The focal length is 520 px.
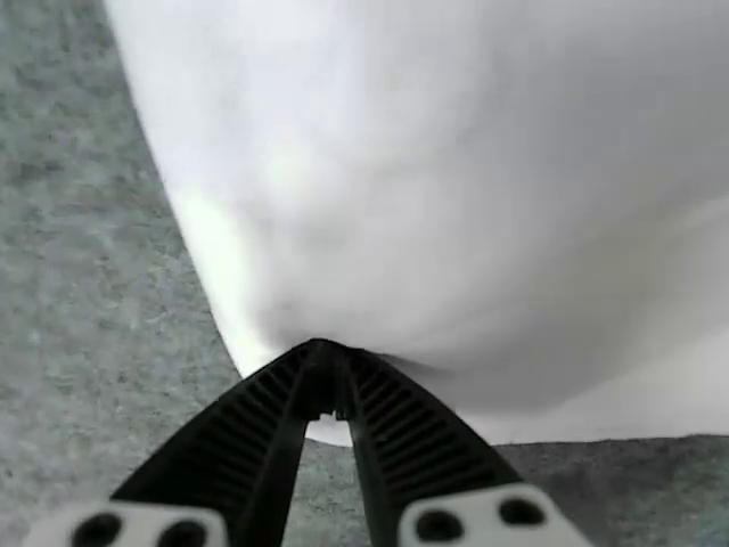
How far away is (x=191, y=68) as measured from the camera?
0.089 meters

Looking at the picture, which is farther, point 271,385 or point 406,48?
point 271,385

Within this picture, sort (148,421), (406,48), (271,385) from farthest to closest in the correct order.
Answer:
(148,421) → (271,385) → (406,48)

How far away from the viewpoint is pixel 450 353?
0.129 m

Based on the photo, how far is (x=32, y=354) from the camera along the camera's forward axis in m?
0.131

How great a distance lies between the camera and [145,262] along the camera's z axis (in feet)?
0.370

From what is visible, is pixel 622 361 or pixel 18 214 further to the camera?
pixel 622 361

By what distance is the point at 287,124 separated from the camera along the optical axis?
0.315 feet

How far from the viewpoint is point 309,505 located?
0.558 ft

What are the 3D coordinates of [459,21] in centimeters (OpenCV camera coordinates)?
(1.8, -4.0, 8.5)

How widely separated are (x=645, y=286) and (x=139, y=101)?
111mm

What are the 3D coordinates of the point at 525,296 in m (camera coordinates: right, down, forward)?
(0.040, 0.007, 0.118)

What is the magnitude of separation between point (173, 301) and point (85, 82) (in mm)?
50

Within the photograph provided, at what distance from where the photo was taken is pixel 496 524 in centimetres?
7.2

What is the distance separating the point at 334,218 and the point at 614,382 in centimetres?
8.5

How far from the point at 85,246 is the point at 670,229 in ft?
0.401

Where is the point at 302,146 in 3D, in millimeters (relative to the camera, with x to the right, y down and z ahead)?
(-9, -23, 99)

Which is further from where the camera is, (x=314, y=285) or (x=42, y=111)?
(x=314, y=285)

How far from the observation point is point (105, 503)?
0.077 m

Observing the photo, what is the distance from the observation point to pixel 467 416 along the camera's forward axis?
141 millimetres

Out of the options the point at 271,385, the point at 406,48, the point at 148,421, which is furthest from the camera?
the point at 148,421

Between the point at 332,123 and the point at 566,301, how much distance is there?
67 millimetres

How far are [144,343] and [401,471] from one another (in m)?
0.074
